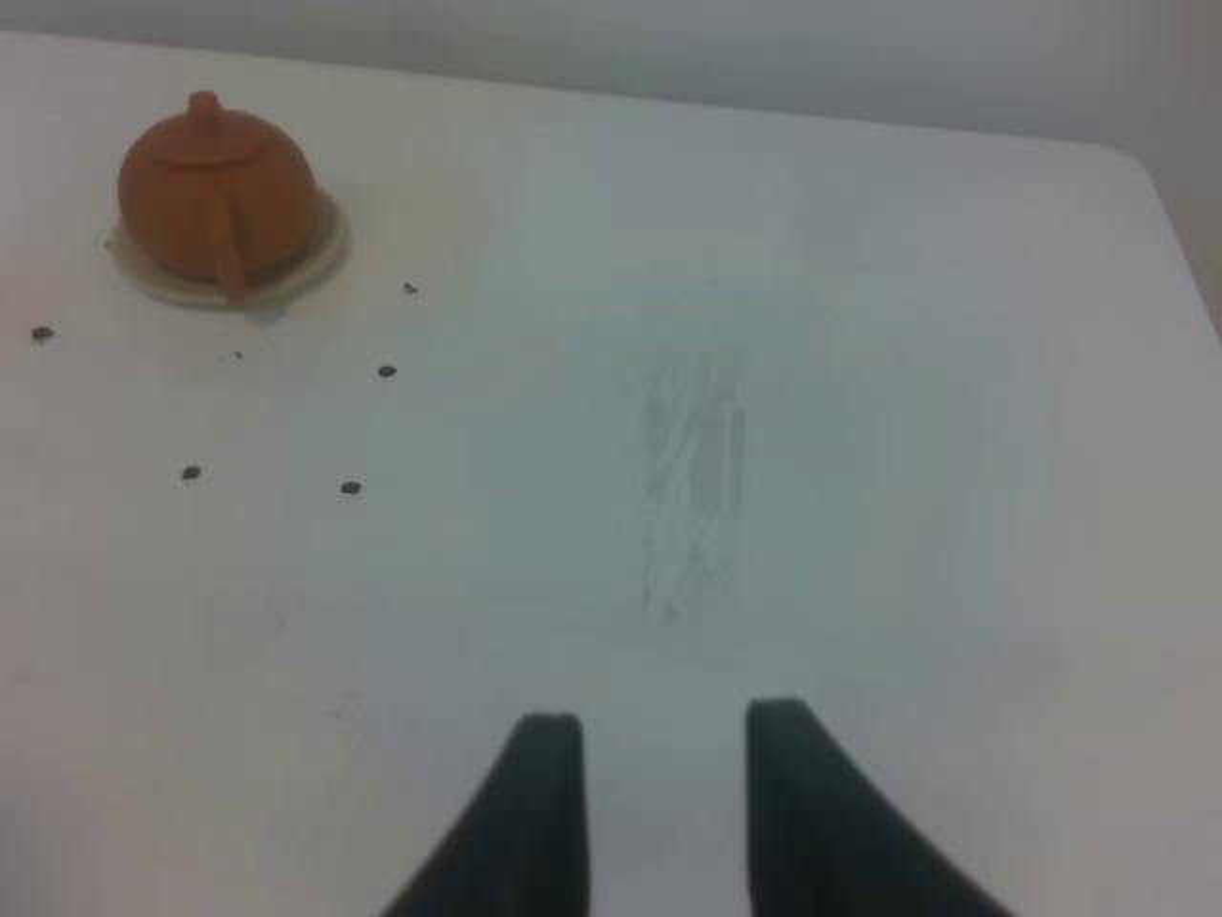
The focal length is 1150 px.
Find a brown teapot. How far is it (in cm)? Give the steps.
Position in the image: (218, 199)
Edge pixels: (150, 128), (286, 264)
Size in pixels = √((286 − 150)² + (264 − 128)²) = 192 px
Real size ≈ 8.4 cm
Distance = focal length × real size ÷ size in pixels = 1150 × 8.4 ÷ 192 = 50.3 cm
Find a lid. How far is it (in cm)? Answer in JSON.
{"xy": [210, 134], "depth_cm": 52.4}
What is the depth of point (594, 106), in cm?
67.4
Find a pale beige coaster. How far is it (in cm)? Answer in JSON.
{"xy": [329, 247], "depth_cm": 56.0}
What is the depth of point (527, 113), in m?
0.664
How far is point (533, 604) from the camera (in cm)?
42.9
